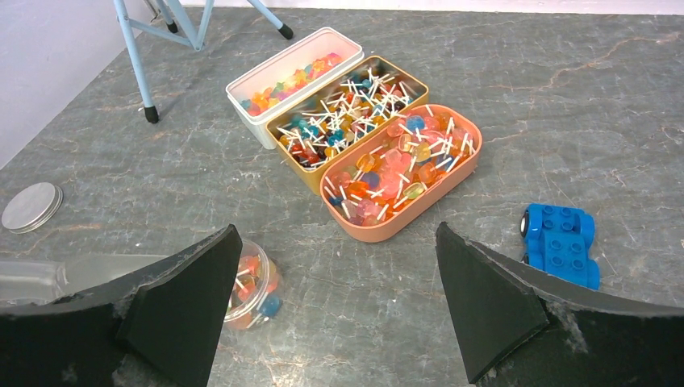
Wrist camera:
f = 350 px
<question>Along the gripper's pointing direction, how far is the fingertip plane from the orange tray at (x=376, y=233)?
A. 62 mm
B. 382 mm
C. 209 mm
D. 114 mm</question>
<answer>D. 114 mm</answer>
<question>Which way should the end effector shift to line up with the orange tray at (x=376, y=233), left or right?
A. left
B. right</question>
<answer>B. right</answer>
